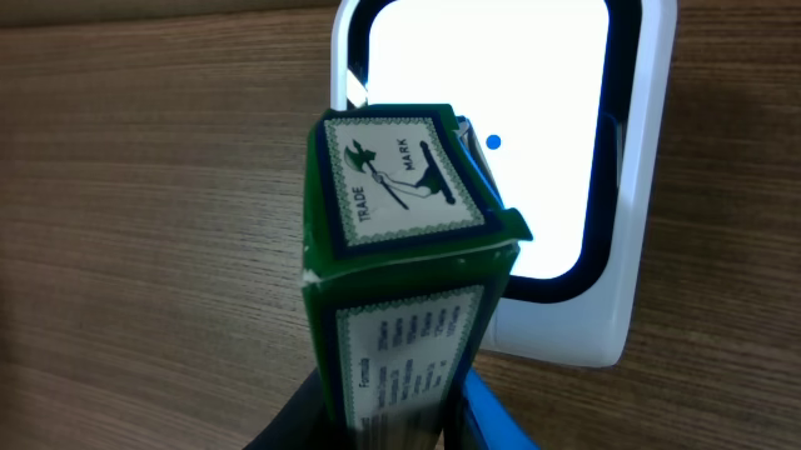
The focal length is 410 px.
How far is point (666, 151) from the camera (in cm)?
16.3
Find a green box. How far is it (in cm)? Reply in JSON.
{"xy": [413, 233], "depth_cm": 5.0}
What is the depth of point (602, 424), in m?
0.15
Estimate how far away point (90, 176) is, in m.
0.27
